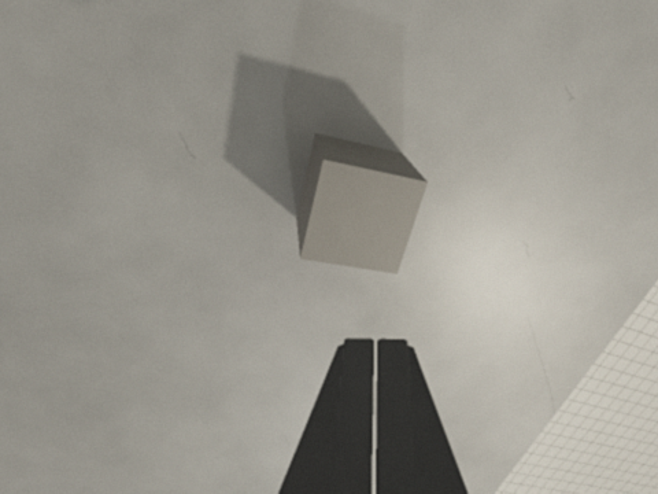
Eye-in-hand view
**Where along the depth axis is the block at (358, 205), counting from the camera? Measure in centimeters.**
About 15.7 centimeters.

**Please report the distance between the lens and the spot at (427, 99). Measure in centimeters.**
About 17.9 centimeters.

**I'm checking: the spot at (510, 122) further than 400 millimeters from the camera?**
No.

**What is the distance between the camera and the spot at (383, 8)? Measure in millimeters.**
About 164 millimeters.

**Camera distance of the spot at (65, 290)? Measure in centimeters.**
About 20.2 centimeters.

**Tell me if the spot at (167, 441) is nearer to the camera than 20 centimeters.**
No.

